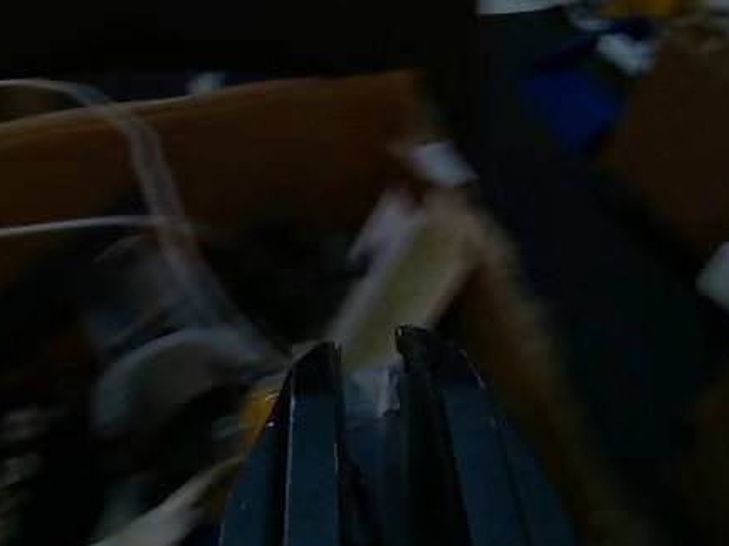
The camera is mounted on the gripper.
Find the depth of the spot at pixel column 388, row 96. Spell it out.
forty-three centimetres
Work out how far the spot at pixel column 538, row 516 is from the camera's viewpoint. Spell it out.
seven centimetres
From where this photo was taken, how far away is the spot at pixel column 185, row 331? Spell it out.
thirty centimetres
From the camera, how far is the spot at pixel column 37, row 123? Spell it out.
forty centimetres
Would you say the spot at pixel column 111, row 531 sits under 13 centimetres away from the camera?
no
